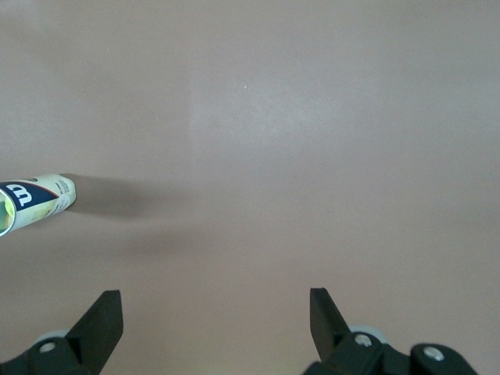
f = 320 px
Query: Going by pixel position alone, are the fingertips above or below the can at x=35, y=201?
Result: In the image, the fingertips are below the can at x=35, y=201.
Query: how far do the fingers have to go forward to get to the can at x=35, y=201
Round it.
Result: 33 cm.
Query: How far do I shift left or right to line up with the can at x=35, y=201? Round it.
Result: For the can at x=35, y=201: 30 cm to the left.
